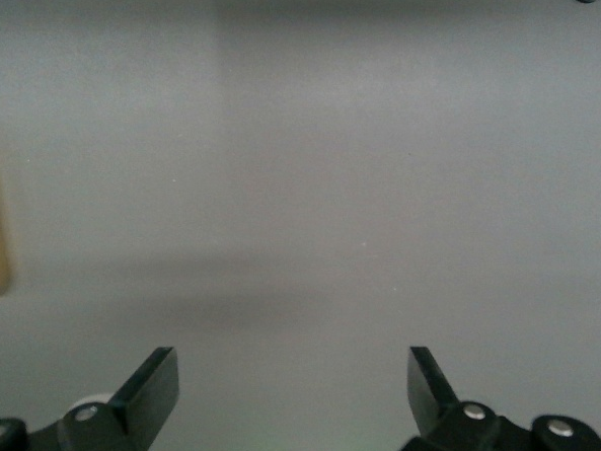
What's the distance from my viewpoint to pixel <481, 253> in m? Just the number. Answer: 0.584
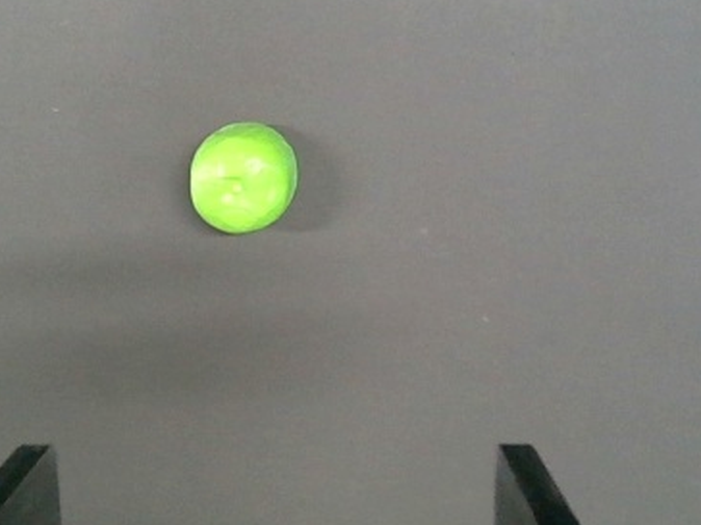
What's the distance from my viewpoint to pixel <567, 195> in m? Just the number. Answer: 0.566
